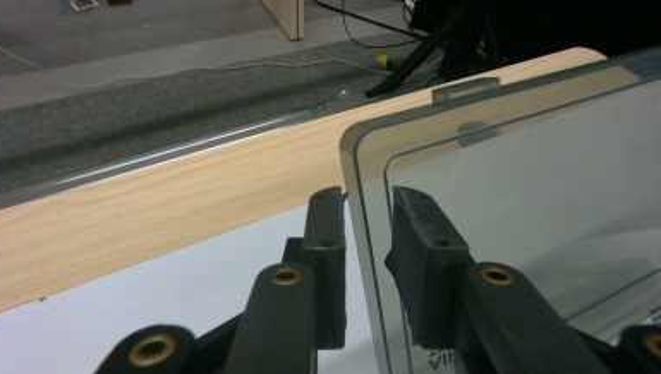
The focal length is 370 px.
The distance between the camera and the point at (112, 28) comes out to 164 cm.
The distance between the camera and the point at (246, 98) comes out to 139 cm.
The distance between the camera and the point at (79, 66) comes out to 145 cm.
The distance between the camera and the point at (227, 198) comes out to 29 cm.
